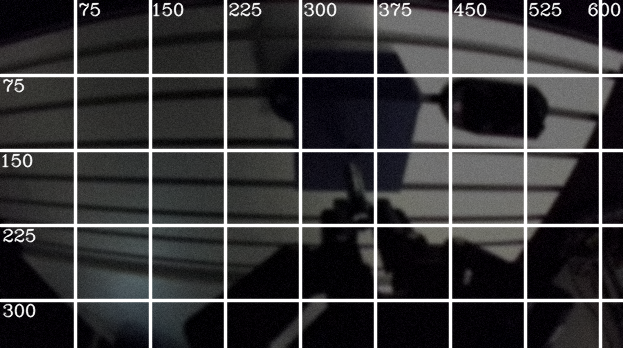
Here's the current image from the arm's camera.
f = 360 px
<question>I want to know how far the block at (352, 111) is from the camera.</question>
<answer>20.2 cm</answer>
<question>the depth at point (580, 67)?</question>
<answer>23.2 cm</answer>
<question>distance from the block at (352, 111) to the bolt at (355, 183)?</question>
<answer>4.3 cm</answer>
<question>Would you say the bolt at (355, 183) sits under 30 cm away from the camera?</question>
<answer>yes</answer>
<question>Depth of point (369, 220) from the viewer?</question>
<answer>17.3 cm</answer>
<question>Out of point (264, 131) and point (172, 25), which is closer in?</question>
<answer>point (172, 25)</answer>
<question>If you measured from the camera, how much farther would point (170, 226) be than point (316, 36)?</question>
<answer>15.7 cm</answer>
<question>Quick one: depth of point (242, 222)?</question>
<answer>38.9 cm</answer>
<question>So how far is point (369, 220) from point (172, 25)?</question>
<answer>19.5 cm</answer>
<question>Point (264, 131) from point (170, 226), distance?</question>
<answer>18.6 cm</answer>
